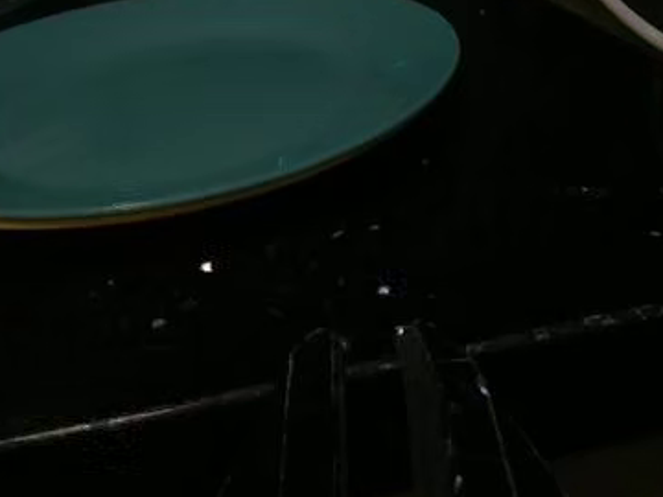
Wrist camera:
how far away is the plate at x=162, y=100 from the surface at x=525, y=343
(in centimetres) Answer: 19 cm.
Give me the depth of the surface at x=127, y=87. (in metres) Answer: 0.32 m.
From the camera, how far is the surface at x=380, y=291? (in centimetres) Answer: 19 cm.
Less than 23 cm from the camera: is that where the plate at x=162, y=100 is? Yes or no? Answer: No.
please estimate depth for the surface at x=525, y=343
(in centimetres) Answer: 17 cm.
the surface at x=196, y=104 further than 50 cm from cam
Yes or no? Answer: No.
